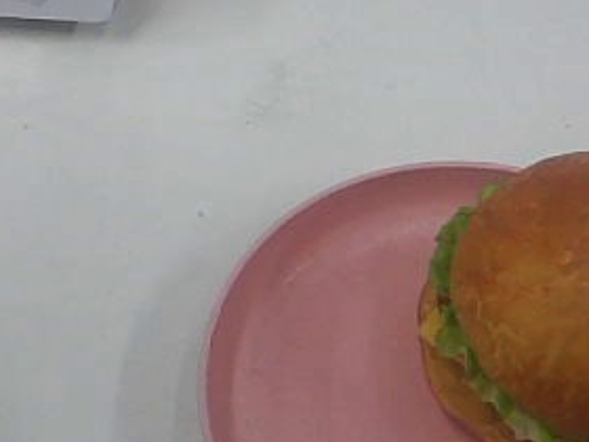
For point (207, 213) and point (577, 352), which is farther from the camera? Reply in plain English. Point (207, 213) is the more distant one.
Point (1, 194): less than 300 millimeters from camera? no
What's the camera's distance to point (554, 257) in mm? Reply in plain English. Around 314 millimeters.
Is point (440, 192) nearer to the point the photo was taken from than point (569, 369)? no
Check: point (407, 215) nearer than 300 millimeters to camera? no
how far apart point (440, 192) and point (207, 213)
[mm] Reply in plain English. 102 millimeters
